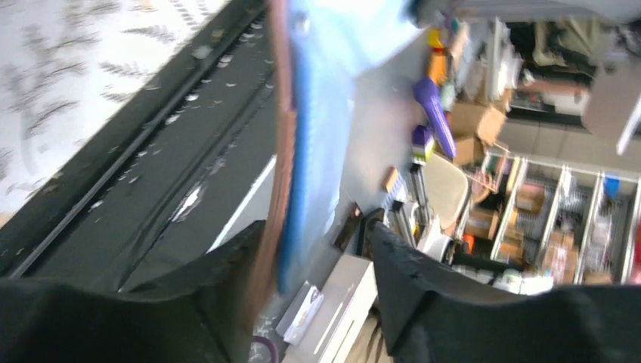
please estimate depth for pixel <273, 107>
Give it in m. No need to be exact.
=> 0.36 metres
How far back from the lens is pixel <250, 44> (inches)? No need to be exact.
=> 13 inches
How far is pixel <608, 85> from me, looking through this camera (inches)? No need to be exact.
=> 33 inches
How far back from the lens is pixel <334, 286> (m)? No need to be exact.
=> 0.55 metres
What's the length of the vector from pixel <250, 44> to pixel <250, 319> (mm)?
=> 284 millimetres
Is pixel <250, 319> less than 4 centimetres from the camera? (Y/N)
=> N
